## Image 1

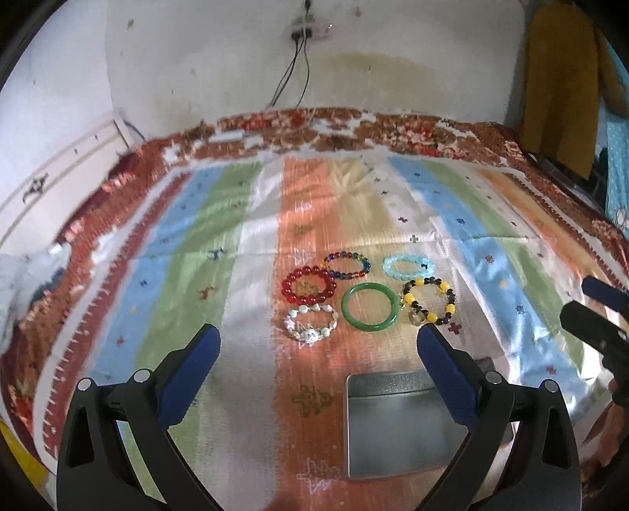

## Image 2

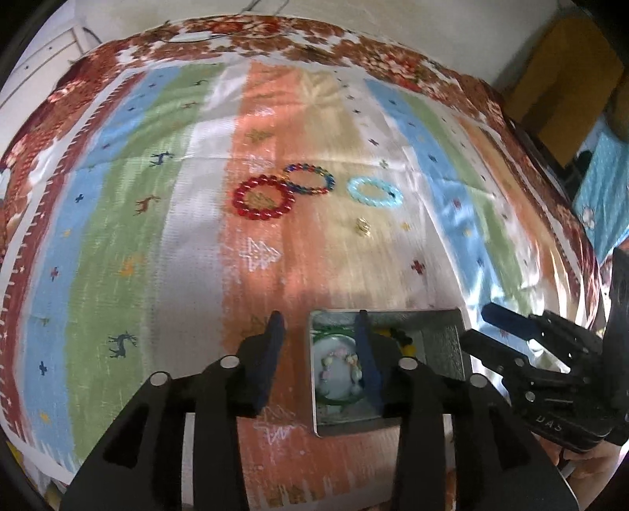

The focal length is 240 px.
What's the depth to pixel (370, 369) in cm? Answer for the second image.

around 8.1 cm

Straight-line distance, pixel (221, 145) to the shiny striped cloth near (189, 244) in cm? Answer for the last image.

around 16.6 cm

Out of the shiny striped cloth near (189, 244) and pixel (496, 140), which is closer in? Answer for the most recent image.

the shiny striped cloth near (189, 244)

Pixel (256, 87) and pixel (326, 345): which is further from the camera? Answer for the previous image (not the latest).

pixel (256, 87)

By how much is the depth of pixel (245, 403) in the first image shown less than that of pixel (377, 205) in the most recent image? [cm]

10.9 cm

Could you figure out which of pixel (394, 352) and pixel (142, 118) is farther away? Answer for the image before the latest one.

pixel (142, 118)

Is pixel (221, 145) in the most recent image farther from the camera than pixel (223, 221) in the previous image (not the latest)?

no

